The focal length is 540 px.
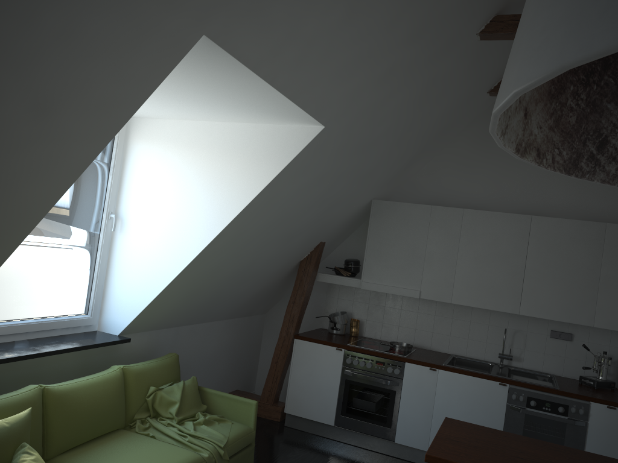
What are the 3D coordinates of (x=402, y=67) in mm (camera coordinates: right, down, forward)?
(618, -1082, 3522)

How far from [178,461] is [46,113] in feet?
7.07

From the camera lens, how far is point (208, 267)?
13.3 feet

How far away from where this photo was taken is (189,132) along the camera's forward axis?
3.86 metres

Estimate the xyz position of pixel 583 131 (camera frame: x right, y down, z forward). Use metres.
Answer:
(0.38, -0.14, 0.75)

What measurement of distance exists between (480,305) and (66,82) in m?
4.09

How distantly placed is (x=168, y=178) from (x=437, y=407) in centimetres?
303

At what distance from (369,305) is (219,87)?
3508 mm

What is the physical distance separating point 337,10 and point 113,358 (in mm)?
2886

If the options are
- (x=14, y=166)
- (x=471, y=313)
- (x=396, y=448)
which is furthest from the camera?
(x=471, y=313)

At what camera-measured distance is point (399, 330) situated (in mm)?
5658

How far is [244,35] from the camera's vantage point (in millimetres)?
2305

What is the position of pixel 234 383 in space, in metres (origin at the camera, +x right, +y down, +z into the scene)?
(-0.80, 1.63, 5.74)

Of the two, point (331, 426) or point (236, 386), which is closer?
point (331, 426)

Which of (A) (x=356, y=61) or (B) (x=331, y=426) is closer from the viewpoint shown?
(A) (x=356, y=61)

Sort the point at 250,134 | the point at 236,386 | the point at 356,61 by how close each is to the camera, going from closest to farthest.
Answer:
the point at 356,61
the point at 250,134
the point at 236,386

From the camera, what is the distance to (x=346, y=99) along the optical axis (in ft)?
11.1

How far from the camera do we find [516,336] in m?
5.23

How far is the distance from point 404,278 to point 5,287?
2147cm

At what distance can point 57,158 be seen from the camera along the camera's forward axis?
2.16 metres

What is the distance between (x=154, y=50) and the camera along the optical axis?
2047 millimetres

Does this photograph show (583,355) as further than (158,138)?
Yes

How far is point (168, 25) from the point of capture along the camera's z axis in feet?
6.54
